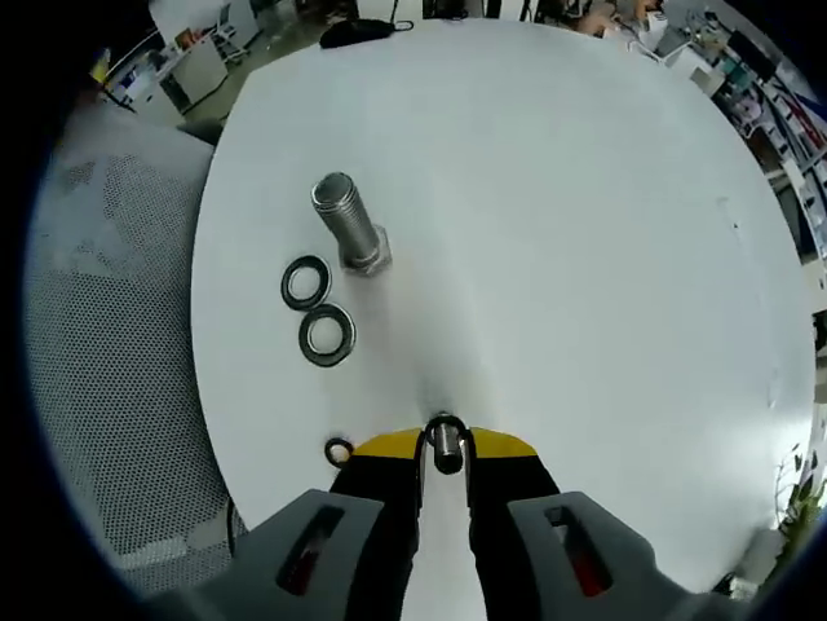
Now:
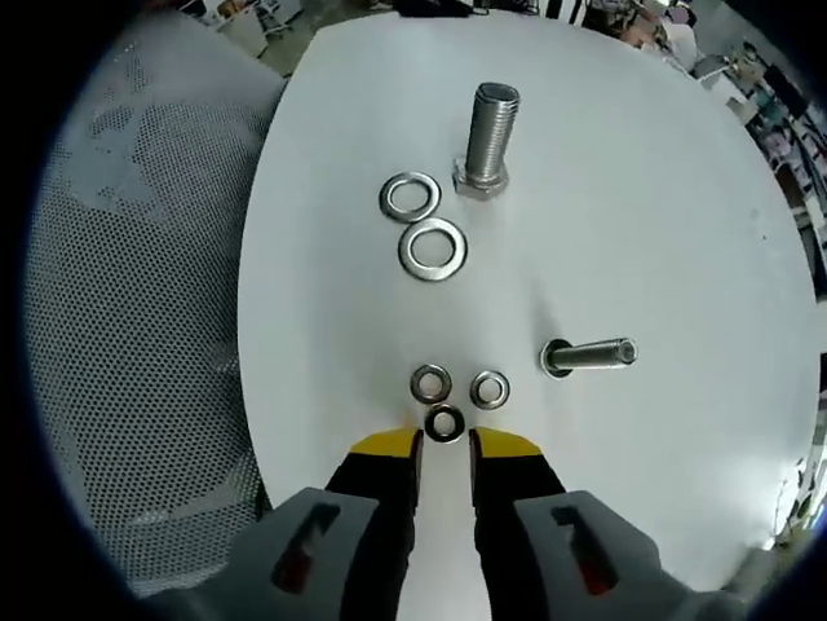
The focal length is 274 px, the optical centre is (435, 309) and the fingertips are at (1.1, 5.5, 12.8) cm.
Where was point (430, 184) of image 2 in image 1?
[323, 267]
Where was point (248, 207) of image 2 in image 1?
[191, 286]
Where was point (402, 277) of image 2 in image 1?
[305, 363]
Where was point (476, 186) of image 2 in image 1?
[356, 267]
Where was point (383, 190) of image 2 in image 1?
[284, 279]
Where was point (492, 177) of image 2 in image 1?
[369, 257]
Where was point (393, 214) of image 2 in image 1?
[292, 302]
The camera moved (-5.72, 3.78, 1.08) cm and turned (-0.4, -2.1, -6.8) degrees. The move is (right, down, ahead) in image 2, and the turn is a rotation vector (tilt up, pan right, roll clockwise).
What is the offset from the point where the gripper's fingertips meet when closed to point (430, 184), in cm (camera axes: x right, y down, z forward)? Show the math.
In image 1: (323, 267)
Lens distortion: too large to triangulate
Estimated depth ≈ 14.8 cm
Right of the camera ≈ -0.3 cm
Down from the camera ≈ -7.3 cm
Offset = (right, down, depth) − fingertips = (-0.3, -7.3, 14.8) − (1.1, 5.5, 12.8) = (-1.4, -12.8, 2.0) cm
Between the fingers? no
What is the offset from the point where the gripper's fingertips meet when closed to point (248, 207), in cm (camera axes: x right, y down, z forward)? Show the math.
In image 1: (191, 286)
Lens distortion: too large to triangulate
Estimated depth ≈ 15.0 cm
Right of the camera ≈ -13.2 cm
Down from the camera ≈ -7.2 cm
Offset = (right, down, depth) − fingertips = (-13.2, -7.2, 15.0) − (1.1, 5.5, 12.8) = (-14.3, -12.7, 2.2) cm
Between the fingers? no
